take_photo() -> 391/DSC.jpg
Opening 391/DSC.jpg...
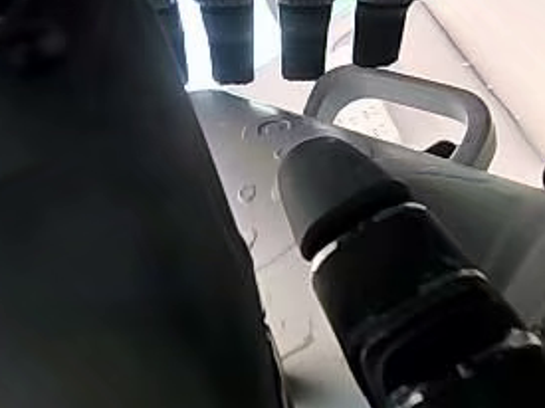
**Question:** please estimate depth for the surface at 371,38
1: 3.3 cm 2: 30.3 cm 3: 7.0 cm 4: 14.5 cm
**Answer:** 4: 14.5 cm

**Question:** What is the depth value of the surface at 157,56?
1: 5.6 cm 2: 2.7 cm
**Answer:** 1: 5.6 cm

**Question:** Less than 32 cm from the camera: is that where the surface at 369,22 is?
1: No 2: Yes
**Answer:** 2: Yes

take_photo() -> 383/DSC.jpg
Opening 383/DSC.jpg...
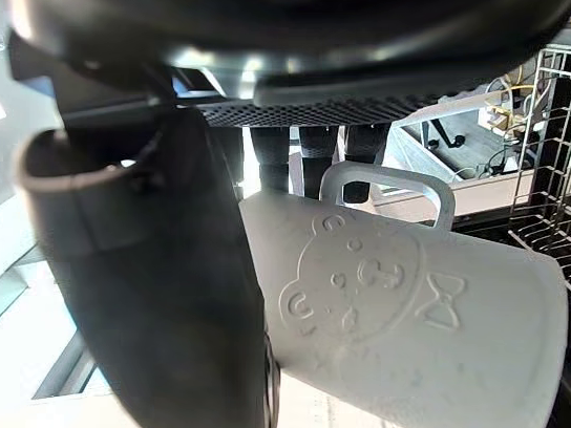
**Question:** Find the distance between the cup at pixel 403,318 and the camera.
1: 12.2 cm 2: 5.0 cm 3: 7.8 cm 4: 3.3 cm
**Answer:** 3: 7.8 cm

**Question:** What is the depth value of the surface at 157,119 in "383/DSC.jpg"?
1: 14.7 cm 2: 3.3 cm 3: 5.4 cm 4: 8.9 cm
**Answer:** 3: 5.4 cm

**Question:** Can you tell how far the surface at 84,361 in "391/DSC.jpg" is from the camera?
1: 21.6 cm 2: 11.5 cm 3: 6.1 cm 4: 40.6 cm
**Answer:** 3: 6.1 cm

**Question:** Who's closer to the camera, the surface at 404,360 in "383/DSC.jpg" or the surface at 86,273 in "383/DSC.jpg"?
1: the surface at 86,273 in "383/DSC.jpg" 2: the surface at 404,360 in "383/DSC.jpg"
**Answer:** 1: the surface at 86,273 in "383/DSC.jpg"

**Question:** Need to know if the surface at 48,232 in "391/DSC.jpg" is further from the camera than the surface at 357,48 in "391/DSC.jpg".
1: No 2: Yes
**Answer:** 1: No

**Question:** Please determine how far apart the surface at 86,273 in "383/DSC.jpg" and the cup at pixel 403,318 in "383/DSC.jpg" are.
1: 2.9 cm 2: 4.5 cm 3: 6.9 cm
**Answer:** 3: 6.9 cm

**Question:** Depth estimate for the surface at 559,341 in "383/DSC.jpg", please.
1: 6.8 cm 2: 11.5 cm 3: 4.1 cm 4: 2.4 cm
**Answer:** 1: 6.8 cm

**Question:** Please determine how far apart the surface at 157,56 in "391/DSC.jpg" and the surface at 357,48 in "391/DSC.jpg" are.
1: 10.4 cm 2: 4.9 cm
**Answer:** 1: 10.4 cm

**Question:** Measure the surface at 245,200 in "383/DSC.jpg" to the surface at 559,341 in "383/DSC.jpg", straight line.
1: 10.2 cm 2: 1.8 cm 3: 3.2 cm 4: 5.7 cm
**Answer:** 1: 10.2 cm

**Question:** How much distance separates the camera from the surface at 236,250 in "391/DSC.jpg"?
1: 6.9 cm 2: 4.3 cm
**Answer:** 1: 6.9 cm

